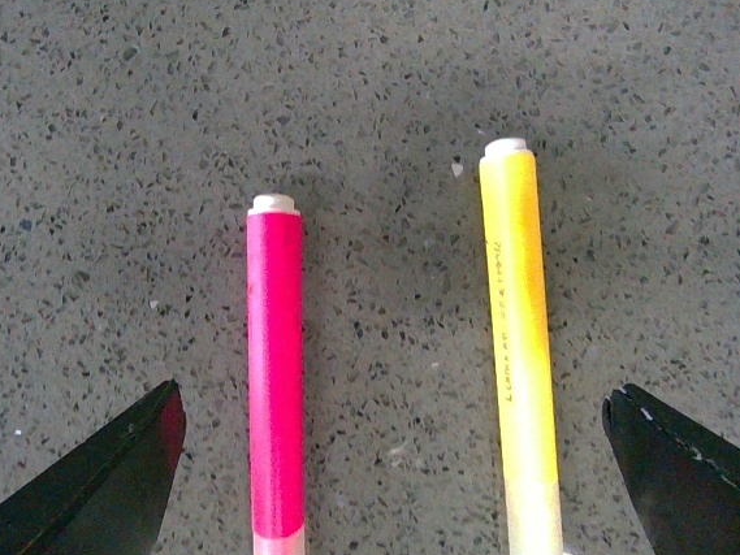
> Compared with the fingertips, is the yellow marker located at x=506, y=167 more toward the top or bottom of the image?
top
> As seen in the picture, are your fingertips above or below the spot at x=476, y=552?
above
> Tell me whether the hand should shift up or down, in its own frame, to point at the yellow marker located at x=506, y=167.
up
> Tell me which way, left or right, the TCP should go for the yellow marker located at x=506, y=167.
right
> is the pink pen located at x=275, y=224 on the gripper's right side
no
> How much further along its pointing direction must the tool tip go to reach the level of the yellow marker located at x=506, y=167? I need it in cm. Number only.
6.1
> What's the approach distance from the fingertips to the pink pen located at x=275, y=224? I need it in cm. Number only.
5.5
